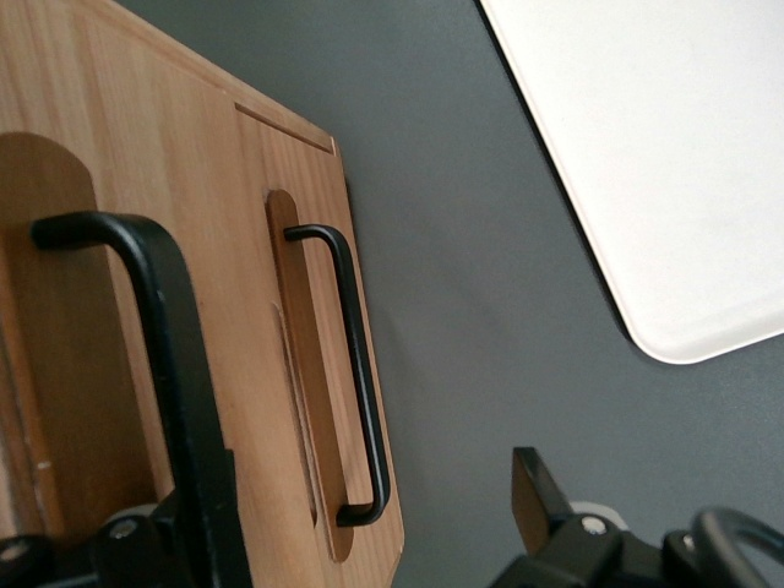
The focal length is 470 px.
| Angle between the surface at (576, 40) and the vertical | 89 degrees |
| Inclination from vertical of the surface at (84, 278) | 2 degrees |
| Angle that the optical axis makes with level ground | 74 degrees |
